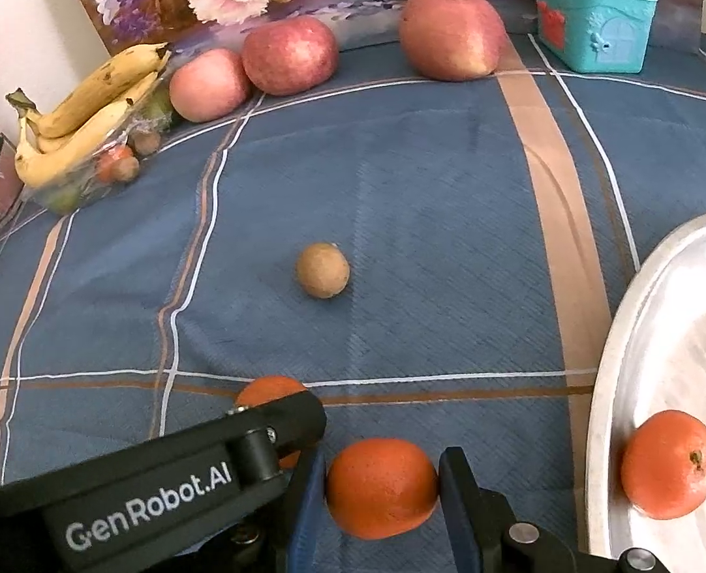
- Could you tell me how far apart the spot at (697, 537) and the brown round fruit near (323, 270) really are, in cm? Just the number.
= 20.9
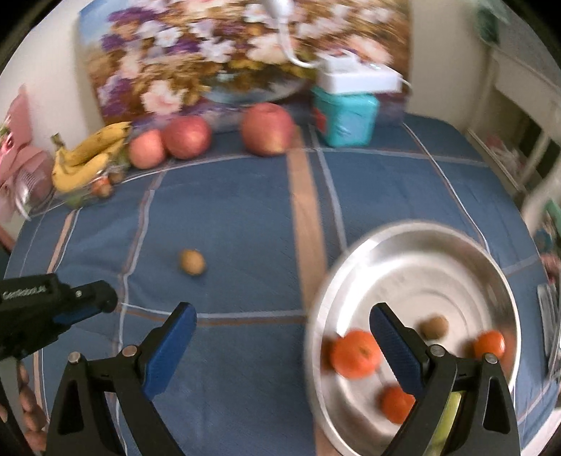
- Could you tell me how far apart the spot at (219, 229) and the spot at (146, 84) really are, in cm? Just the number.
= 32.3
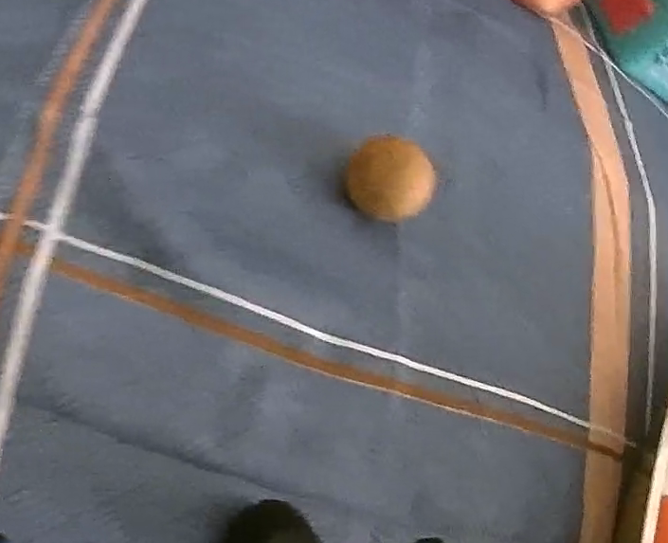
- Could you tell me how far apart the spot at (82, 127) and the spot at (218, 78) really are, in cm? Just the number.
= 4.9
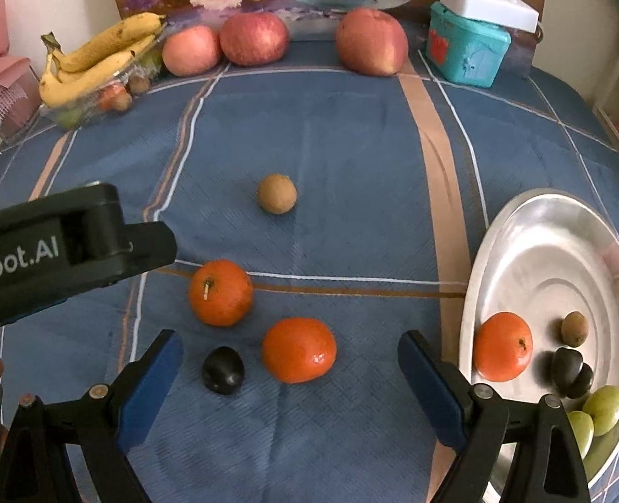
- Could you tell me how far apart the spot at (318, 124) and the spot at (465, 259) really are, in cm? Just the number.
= 15.7
